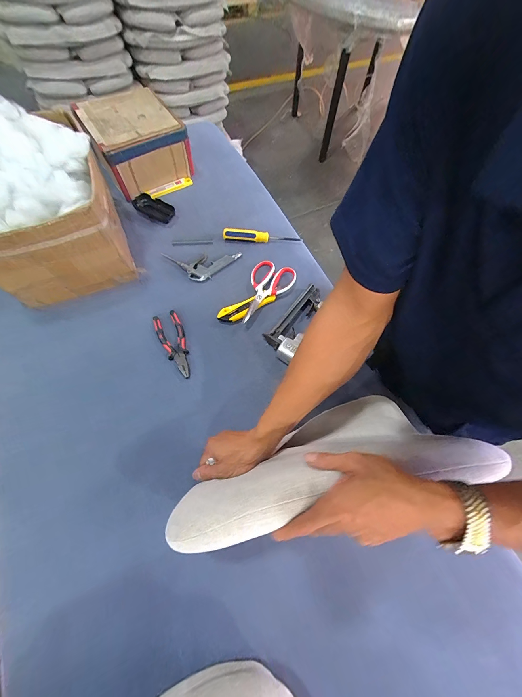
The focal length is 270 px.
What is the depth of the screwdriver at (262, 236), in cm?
67.3
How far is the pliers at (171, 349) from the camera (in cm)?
56.0
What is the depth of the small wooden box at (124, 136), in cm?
70.4
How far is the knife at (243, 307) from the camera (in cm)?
59.8
